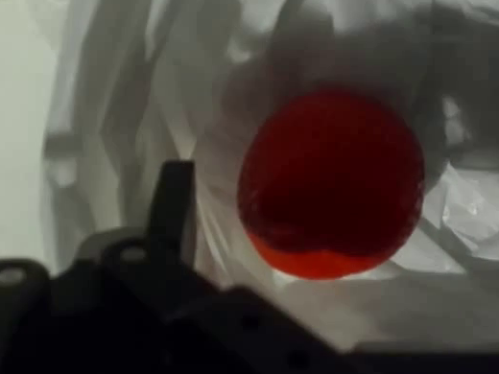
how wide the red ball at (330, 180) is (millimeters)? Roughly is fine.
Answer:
~40 millimeters
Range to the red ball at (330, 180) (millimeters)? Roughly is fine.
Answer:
~149 millimeters
